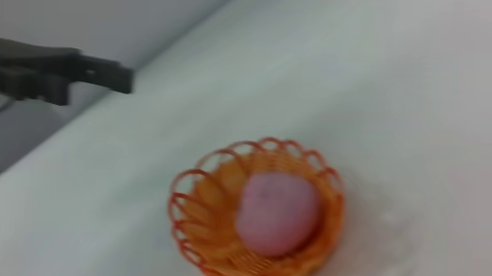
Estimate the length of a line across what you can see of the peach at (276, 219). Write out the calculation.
Real span: about 7.5 cm
Edge pixels: (267, 256), (289, 174)
Apparent span = sqrt((289 - 267)^2 + (256 - 174)^2) = 85 px
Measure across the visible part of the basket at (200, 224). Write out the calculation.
Real span: about 16.1 cm
Edge pixels: (173, 228), (344, 200)
Apparent span = sqrt((344 - 173)^2 + (228 - 200)^2) = 173 px
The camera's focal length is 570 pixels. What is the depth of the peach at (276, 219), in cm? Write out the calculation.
Depth = focal length * real span / apparent span = 570 * 7.5 / 85 = 50.3 cm
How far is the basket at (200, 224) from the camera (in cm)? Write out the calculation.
Depth = focal length * real span / apparent span = 570 * 16.1 / 173 = 53.0 cm
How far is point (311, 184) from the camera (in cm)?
49.2
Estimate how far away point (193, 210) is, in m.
0.557
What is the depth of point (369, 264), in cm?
45.7
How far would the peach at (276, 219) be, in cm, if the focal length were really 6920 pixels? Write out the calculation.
Depth = focal length * real span / apparent span = 6920 * 7.5 / 85 = 610.6 cm
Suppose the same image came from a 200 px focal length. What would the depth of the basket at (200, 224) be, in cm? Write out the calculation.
Depth = focal length * real span / apparent span = 200 * 16.1 / 173 = 18.6 cm
